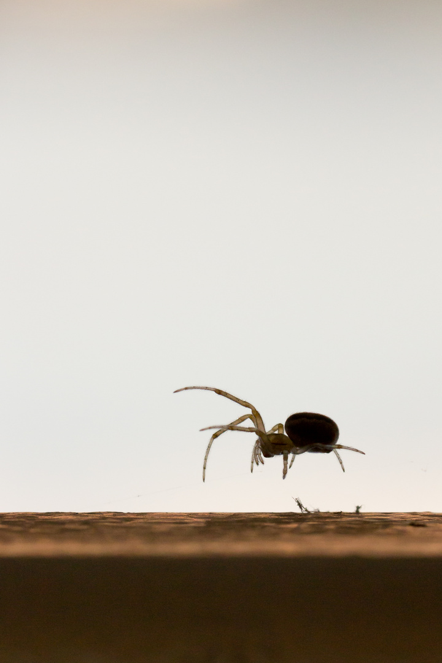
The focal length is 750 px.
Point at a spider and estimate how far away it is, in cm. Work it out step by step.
Position in the image: (275, 438)
Opposite edges: (174, 391), (363, 452)
Span in the image = sqrt((363 - 174)**2 + (452 - 391)**2) = 199 px
True span ~ 1.5 cm
Distance = focal length * true span / span in the image = 750 * 1.5 / 199 = 5.7 cm
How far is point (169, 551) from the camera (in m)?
0.023
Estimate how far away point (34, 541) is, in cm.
2.3
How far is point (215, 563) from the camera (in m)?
0.023
